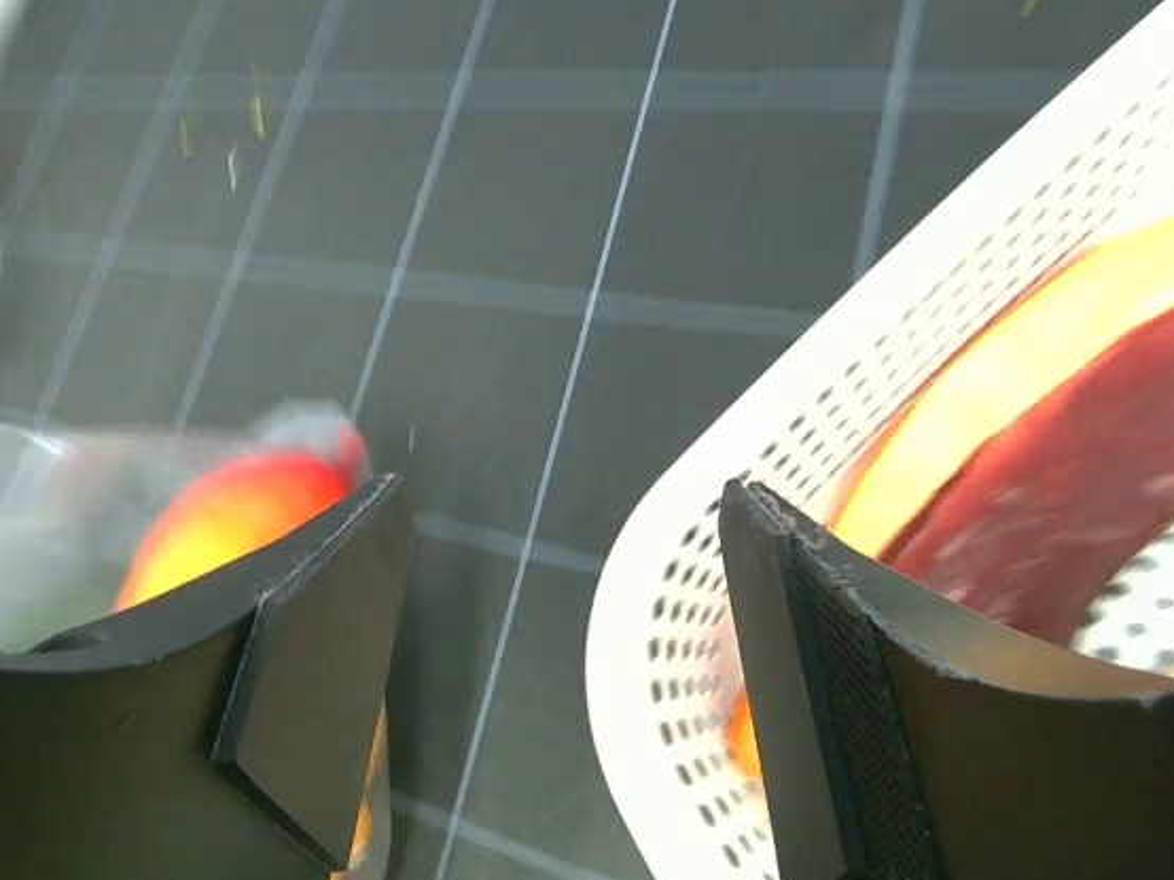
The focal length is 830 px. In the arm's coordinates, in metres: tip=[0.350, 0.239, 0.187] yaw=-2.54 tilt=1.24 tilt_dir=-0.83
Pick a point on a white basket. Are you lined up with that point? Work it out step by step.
White basket: pixel (674, 535)
Where the gripper would land, going straight down: (703, 576)
Gap right in the picture ≈ -0.003 m
Gap up in the picture ≈ 0.009 m
Picture right, in the arm's axes = (cos(yaw), sin(yaw)) = (cos(-2.54), sin(-2.54)) = (-0.824, -0.566)
Picture up, in the arm's axes = (-sin(yaw), cos(yaw)) = (0.566, -0.824)
Move = gap right · picture right + gap up · picture up = -0.003 · (-0.824, -0.566) + 0.009 · (0.566, -0.824) = (0.008, -0.006) m
New position = tip + move = (0.350, 0.239) + (0.008, -0.006) = (0.358, 0.233) m
Length of the move = √(0.008² + (-0.006)²) = 0.010 m
Lined up (within 0.02 m)? 0.010 < 0.02, so yes
